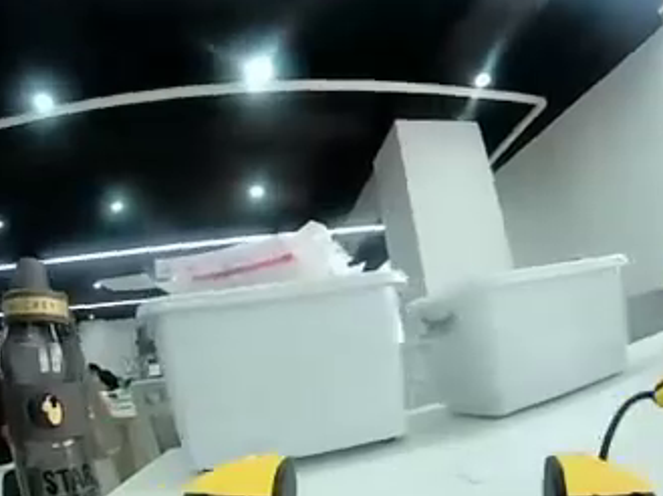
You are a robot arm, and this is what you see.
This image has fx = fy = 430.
Given point (x=182, y=162) and point (x=625, y=146), return the one farther from the camera.
A: point (x=625, y=146)
B: point (x=182, y=162)
Answer:
B: point (x=182, y=162)
Depth check: which is nearer the camera, point (x=109, y=17) or point (x=516, y=158)?
A: point (x=109, y=17)
B: point (x=516, y=158)
Answer:
A: point (x=109, y=17)
What depth does the camera see point (x=406, y=119) at?
A: 324 cm
B: 212 cm
Answer:
A: 324 cm
For point (x=661, y=317) and point (x=164, y=134), which is farther from the camera?
A: point (x=661, y=317)
B: point (x=164, y=134)
Answer:
B: point (x=164, y=134)
dist point (x=516, y=158) to point (x=109, y=17)?
A: 390 cm
B: 250 cm
C: 160 cm
D: 103 cm
Answer:
A: 390 cm
